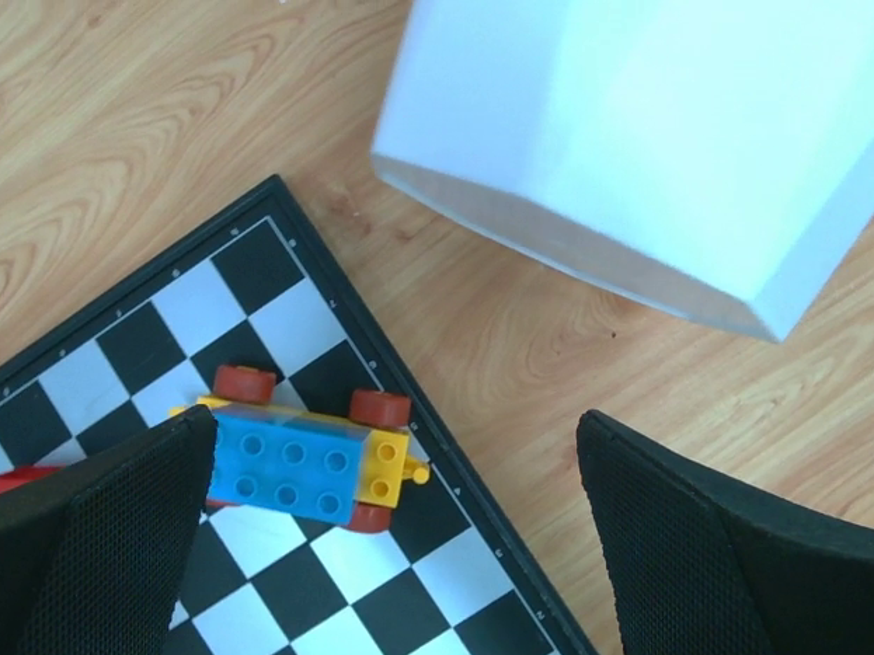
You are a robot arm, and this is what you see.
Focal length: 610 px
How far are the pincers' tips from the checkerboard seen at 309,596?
About 7.2 inches.

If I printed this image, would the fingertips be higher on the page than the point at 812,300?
No.

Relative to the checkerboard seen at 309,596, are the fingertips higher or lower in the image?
Higher.

